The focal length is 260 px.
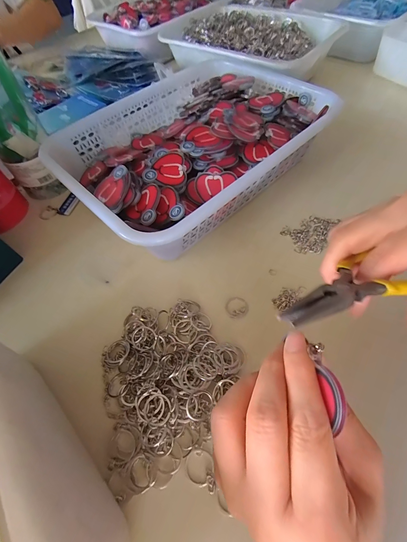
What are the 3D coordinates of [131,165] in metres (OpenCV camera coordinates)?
(-0.097, -0.142, 0.353)

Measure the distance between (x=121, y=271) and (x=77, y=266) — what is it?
60mm

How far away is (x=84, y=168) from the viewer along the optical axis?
396 millimetres

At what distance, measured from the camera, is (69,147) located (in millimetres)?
372

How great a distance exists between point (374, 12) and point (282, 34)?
25.9cm

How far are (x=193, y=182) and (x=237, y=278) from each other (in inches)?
5.16

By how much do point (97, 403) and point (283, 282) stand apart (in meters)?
0.228

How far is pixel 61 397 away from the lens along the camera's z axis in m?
0.241

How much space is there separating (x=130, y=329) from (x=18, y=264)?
194 millimetres

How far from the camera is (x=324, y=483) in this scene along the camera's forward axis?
98mm

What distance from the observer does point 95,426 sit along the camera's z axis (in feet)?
0.756

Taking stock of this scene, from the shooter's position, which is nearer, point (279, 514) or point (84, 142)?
point (279, 514)

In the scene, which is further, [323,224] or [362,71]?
[362,71]

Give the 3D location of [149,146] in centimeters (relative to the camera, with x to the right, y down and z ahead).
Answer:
(-8.0, -18.3, 38.5)

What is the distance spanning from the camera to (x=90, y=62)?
548 millimetres

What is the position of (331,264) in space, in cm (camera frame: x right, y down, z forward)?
(8.5, -0.4, 17.4)

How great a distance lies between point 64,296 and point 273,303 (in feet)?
0.798

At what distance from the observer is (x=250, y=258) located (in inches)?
12.89

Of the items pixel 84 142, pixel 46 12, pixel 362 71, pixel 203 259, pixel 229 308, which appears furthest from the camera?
pixel 46 12

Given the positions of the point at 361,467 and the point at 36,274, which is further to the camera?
the point at 36,274

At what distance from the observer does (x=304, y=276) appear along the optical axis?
30.6cm

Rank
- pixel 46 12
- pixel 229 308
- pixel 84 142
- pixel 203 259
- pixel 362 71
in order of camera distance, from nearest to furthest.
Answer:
1. pixel 229 308
2. pixel 203 259
3. pixel 84 142
4. pixel 362 71
5. pixel 46 12

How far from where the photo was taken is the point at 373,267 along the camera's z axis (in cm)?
15.1
